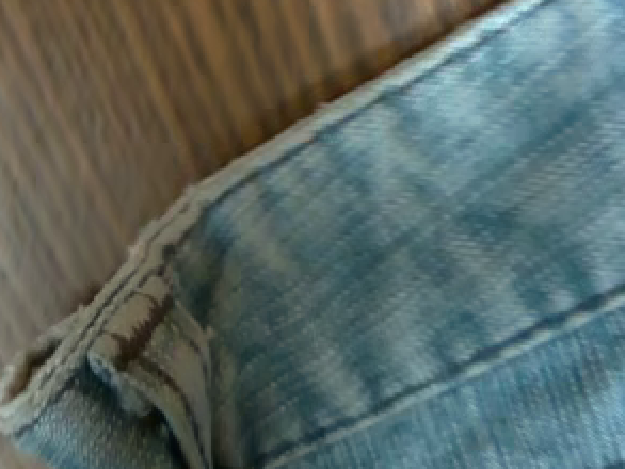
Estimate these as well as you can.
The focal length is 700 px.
distance from camera to pixel 549,65, in centimeters?

9.9

Depth check: is pixel 574,293 in front of pixel 33,15 from the camera's point of view?

No.

Give an estimate of the distance between pixel 1,269 and pixel 33,15. Give it in centimeters.

3.5

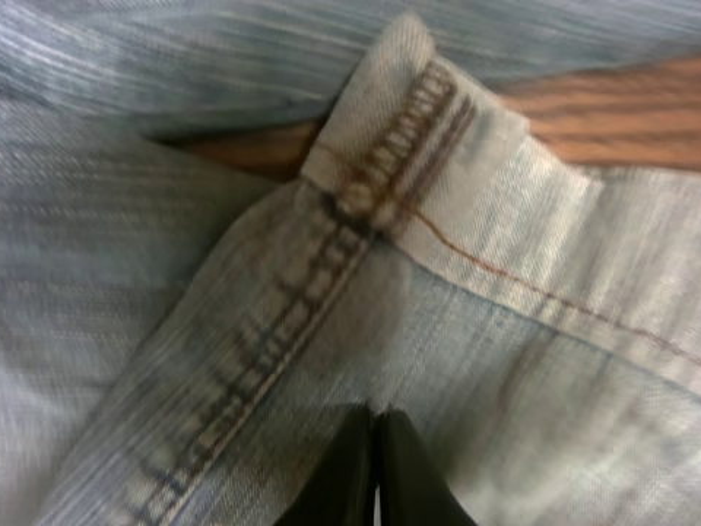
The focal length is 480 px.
distance from camera to pixel 511,288, in centimeters?

11.2

Give an estimate of the distance between pixel 430,336 and pixel 615,441. Give it in centimeters.

5.6

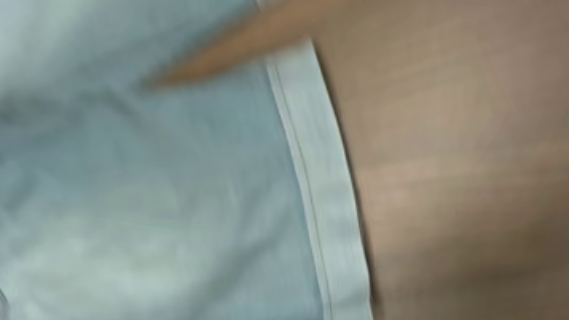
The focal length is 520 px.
distance from camera to pixel 266,255, in centimeters?

36.6

Give an estimate of the distance between pixel 297,161 and pixel 35,78. Give it in centimeters.

24.1

